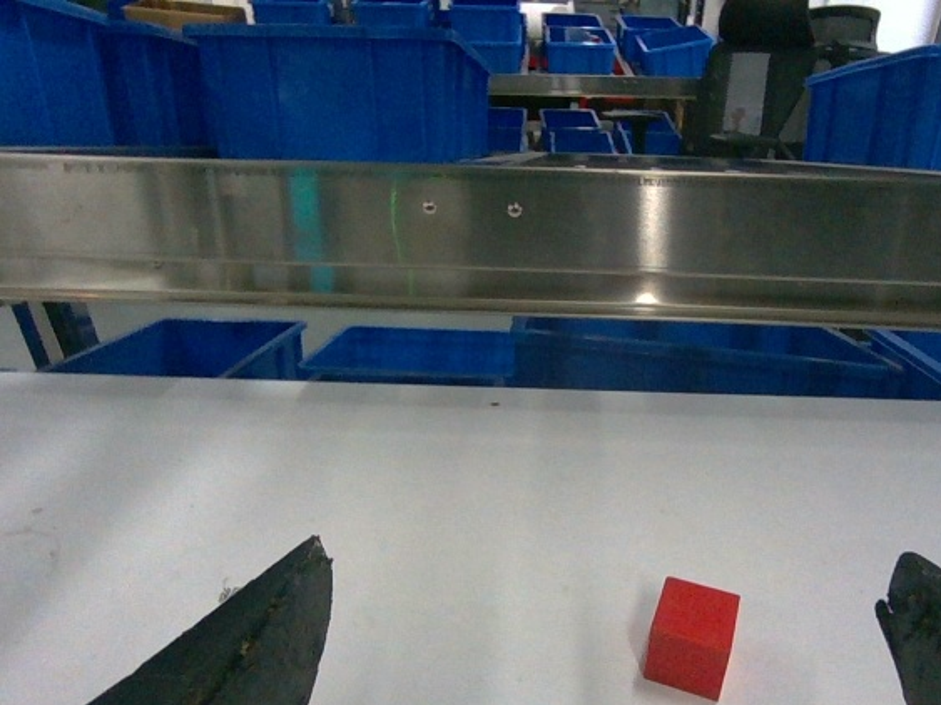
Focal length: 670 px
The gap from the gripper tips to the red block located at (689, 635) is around 21 cm.
